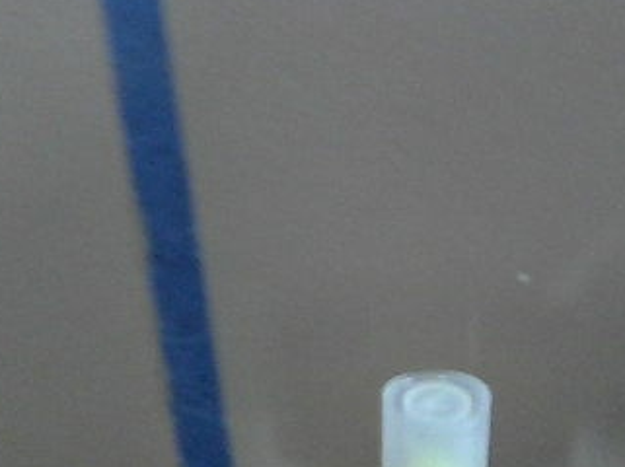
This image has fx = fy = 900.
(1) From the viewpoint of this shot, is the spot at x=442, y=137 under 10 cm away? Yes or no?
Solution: no
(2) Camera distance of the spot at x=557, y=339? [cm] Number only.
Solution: 15.8
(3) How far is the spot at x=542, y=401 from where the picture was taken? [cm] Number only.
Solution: 16.2
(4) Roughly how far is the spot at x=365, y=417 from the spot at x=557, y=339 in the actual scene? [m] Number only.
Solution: 0.037
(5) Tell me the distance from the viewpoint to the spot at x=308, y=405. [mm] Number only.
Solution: 166
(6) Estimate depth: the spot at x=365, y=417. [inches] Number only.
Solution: 6.5
